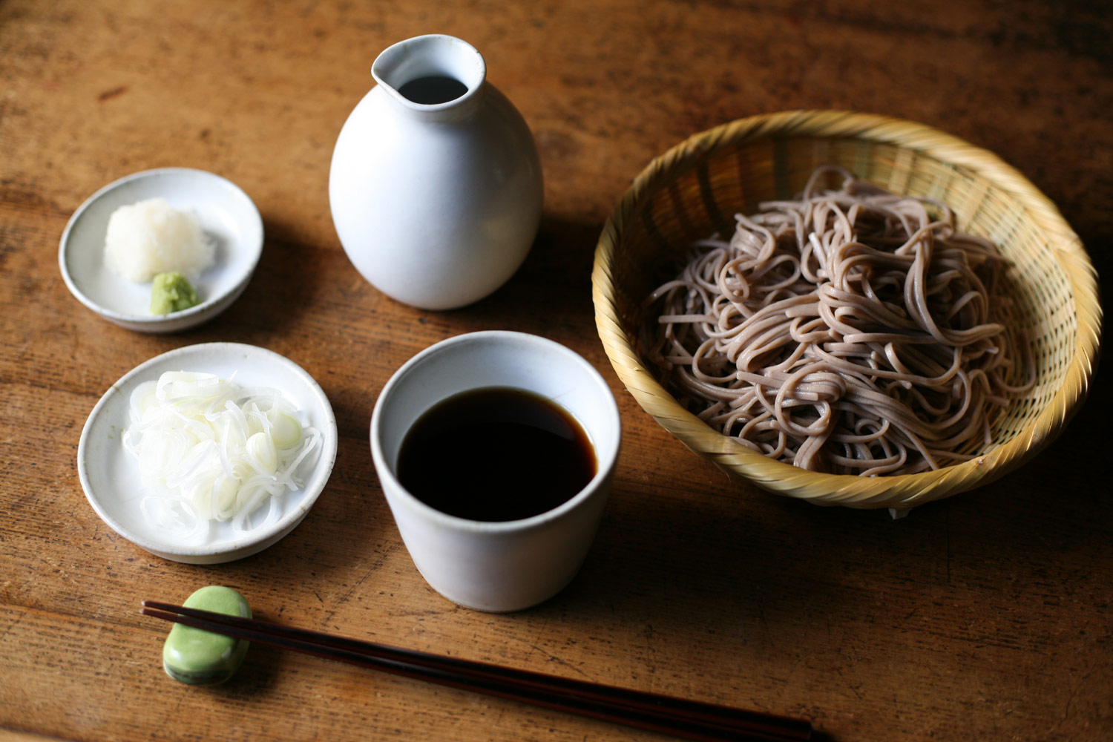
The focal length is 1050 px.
When the bamboo basket and the white ceramic pitcher are compared by distance to the camera, the closer is the white ceramic pitcher.
The true width of the buckwheat noodle pile is 14.9 cm.
Looking through the camera, the buckwheat noodle pile is about 40.5 cm away.
The span of the bamboo basket from edge to edge is 21.0 cm.
The white ceramic pitcher at 435,177 and the bamboo basket at 899,169 sit about 21.3 cm from each other.
From where the picture was taken, the white shallow plate at 124,472 is about 39.1 cm away.
